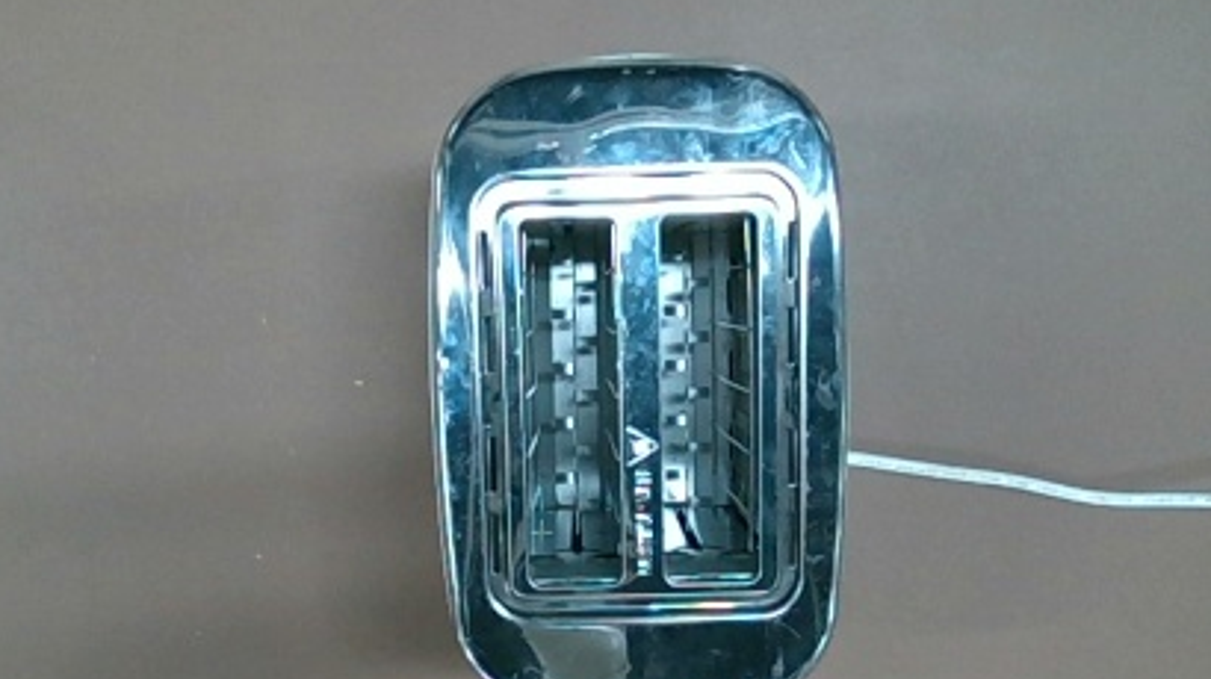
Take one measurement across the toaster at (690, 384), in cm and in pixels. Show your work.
Physical size ≈ 15.4 cm
Opposite edges: (435, 393), (846, 380)
Apparent size = √((846 - 435)² + (393 - 380)²) = 411 px
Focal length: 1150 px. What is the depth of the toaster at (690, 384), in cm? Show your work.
Distance from the camera = focal length × physical size / apparent size = 1150 × 15.4 / 411 = 43.1 cm
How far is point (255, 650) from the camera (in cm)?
63.4
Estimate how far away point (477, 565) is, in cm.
44.0
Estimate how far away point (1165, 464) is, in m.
0.606
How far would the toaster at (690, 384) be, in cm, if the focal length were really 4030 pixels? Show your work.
Distance from the camera = focal length × physical size / apparent size = 4030 × 15.4 / 411 = 151.0 cm
